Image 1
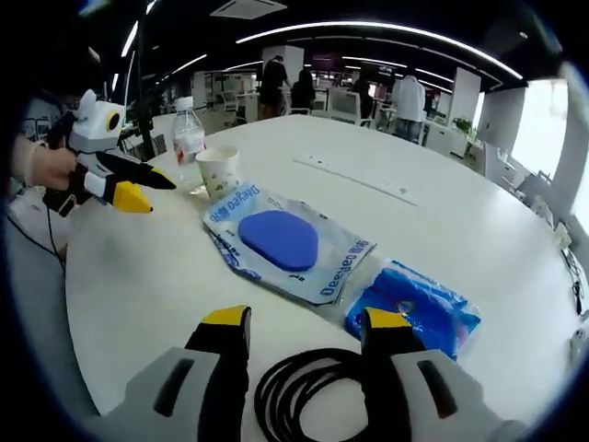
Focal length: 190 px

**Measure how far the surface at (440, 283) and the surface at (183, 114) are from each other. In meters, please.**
Around 0.445 m

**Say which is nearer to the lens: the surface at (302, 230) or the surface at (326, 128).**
The surface at (302, 230)

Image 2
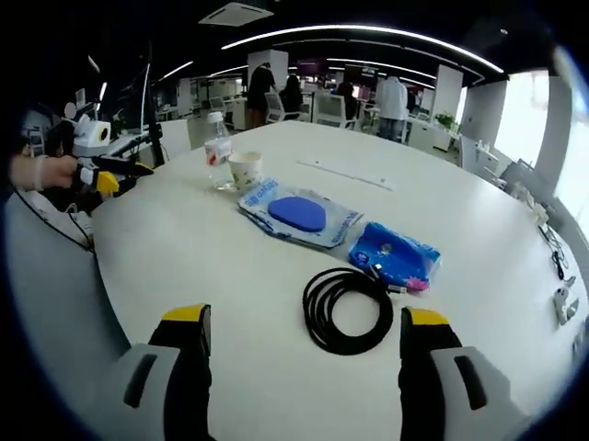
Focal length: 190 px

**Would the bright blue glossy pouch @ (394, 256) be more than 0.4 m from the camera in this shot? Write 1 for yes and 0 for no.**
0

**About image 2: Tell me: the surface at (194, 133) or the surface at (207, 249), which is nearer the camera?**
The surface at (207, 249)

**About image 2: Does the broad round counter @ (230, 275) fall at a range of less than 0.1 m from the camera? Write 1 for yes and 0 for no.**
0

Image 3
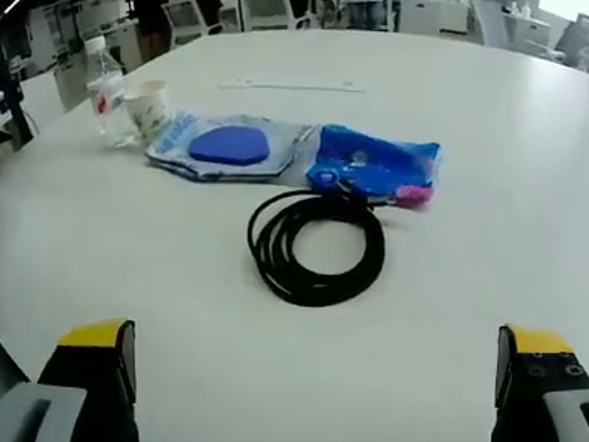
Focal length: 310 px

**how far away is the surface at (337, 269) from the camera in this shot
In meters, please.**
Around 0.244 m

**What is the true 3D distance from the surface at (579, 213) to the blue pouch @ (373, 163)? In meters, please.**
Around 0.258 m

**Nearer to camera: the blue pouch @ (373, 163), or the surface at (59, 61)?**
The blue pouch @ (373, 163)

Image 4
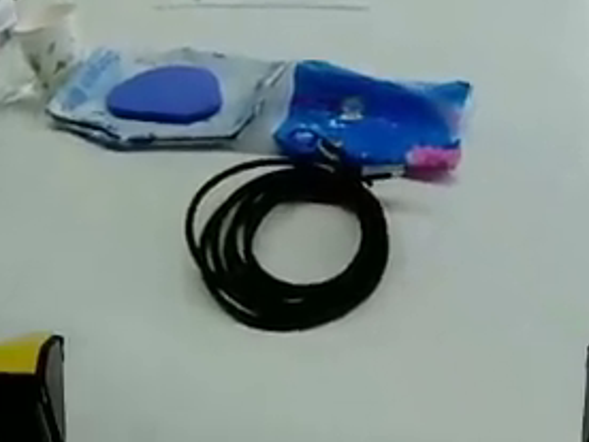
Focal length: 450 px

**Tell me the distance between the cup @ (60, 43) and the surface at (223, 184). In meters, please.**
Around 0.234 m

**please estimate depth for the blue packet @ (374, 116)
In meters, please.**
Around 0.316 m

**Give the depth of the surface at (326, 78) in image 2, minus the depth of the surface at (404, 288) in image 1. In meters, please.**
2.679 m

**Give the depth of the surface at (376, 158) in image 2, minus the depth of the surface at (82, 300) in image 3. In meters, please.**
0.406 m

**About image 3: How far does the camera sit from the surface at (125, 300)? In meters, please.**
Around 0.234 m

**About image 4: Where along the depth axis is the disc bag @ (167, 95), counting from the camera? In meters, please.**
Around 0.359 m

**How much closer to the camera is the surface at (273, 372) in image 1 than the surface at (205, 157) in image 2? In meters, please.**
0.472 m

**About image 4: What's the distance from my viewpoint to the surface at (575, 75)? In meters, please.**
Around 0.354 m

